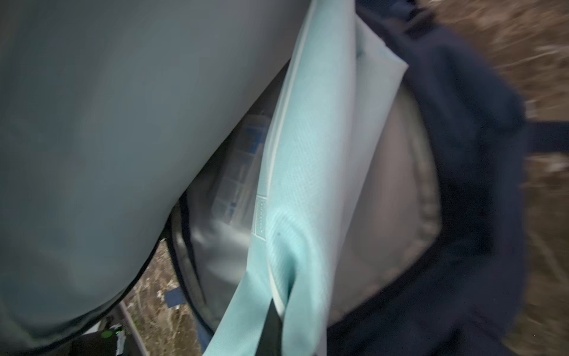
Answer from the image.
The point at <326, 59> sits 9.0 cm from the camera.
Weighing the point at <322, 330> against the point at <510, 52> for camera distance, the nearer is the point at <322, 330>.
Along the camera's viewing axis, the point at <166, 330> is 33.7 cm out.
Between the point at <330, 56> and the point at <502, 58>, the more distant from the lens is the point at <502, 58>.
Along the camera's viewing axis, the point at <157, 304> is 37.0 cm out.
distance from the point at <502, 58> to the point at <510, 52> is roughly 0.7 cm
